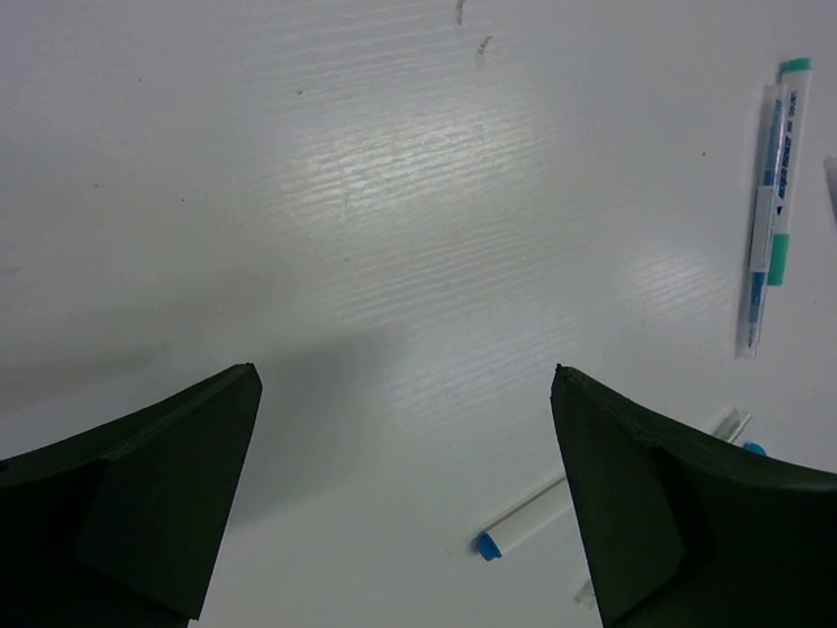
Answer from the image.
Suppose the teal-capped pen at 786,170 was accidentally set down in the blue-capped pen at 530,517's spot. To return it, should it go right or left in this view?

Right.

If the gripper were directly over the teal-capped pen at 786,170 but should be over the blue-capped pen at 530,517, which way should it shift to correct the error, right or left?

Left.

